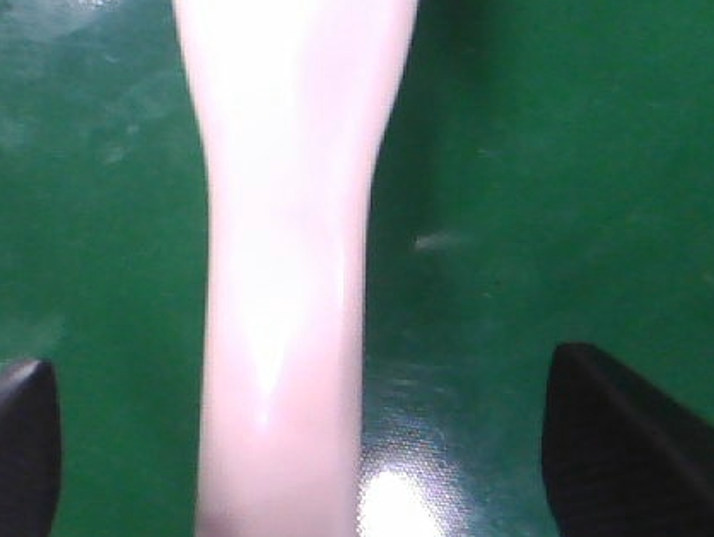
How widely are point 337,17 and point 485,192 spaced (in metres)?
0.074

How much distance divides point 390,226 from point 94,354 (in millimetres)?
77

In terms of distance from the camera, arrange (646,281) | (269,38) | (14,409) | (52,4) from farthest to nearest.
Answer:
(646,281) → (52,4) → (269,38) → (14,409)

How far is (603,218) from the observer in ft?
0.620

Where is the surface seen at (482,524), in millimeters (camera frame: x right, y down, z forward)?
(30, 61, 213)

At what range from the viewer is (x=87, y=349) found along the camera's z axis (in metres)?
0.198

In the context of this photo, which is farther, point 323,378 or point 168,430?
point 168,430

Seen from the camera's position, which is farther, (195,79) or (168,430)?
(168,430)

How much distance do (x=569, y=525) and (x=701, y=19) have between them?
0.379 feet

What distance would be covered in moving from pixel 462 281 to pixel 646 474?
10.0 centimetres

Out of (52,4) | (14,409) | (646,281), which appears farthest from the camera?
(646,281)

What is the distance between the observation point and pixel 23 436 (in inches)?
4.04

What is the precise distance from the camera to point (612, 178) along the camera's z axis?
187 mm

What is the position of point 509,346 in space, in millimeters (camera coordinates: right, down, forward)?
(35, 18, 198)

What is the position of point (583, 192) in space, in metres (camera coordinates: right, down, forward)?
(0.049, -0.017, 0.187)

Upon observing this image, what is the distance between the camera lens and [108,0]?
172 mm

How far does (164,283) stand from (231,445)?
3.02 inches

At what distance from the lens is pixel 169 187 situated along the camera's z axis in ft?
0.614

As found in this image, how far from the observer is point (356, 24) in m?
0.124

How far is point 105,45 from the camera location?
0.575 feet

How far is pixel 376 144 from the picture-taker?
0.129 meters

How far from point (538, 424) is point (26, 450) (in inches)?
5.17

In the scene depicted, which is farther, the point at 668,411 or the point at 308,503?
the point at 308,503
